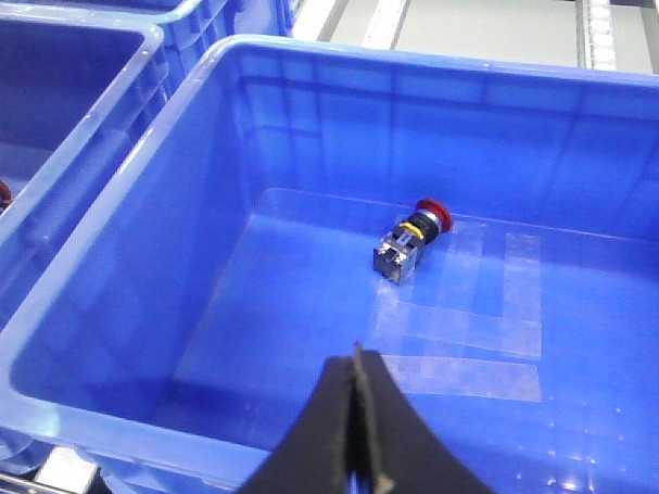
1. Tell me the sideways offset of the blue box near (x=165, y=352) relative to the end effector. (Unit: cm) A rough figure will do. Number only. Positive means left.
14
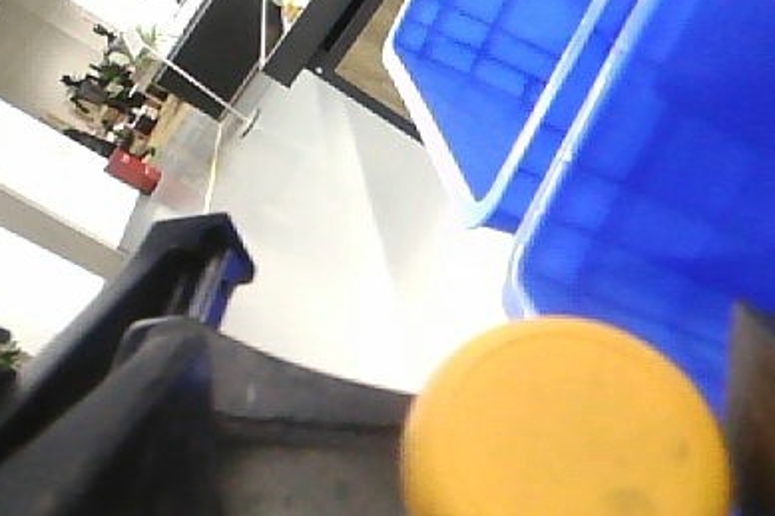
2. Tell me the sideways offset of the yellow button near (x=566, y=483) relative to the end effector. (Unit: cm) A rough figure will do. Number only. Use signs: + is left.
-1
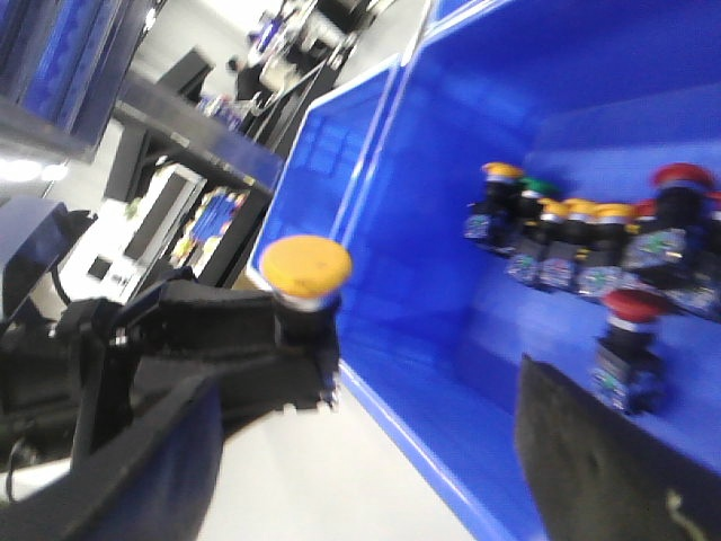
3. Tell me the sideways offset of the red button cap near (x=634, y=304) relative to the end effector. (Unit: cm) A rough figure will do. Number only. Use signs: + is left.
-17
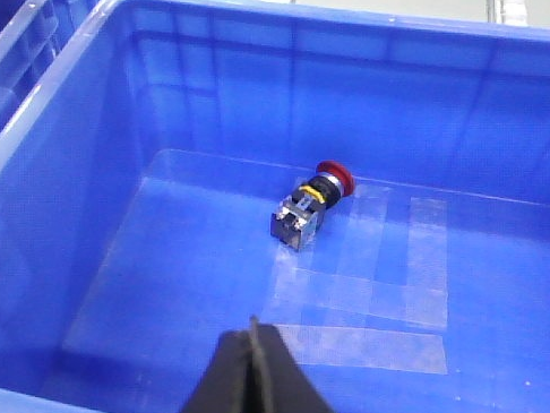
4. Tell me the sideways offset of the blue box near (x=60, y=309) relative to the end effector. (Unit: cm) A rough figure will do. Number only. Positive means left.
13
